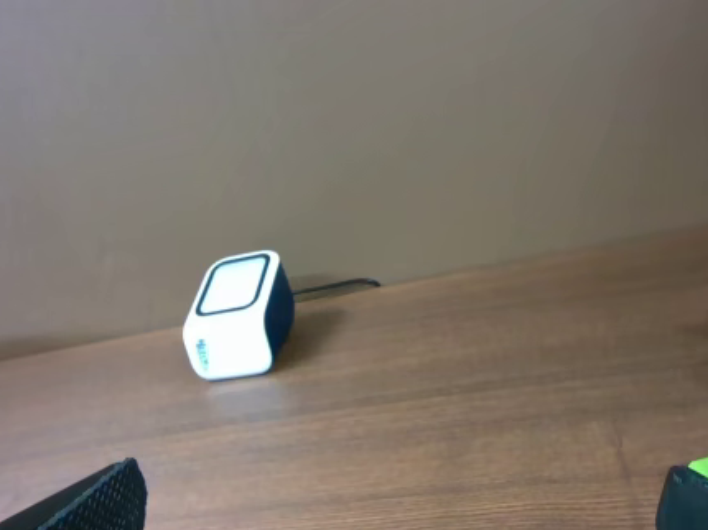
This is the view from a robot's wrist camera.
the white barcode scanner depth from viewpoint: 51.4 cm
the white barcode scanner real width: 11.1 cm
